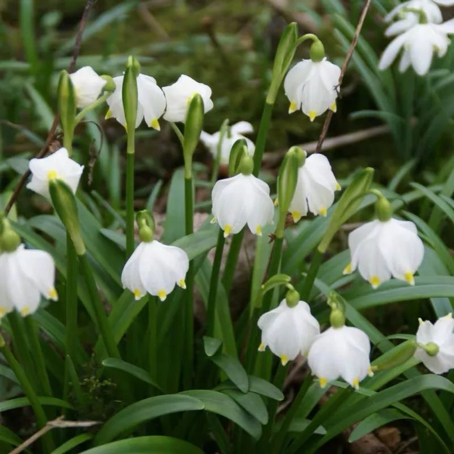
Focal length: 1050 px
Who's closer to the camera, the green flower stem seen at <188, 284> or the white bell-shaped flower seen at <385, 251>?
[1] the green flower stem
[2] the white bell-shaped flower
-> 2
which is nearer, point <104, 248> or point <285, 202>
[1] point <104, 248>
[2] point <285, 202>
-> 2
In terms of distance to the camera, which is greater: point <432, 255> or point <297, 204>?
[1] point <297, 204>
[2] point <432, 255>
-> 2
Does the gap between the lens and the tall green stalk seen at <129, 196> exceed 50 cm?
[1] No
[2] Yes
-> 1
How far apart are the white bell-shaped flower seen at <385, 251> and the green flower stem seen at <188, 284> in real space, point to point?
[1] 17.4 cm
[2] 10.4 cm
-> 2
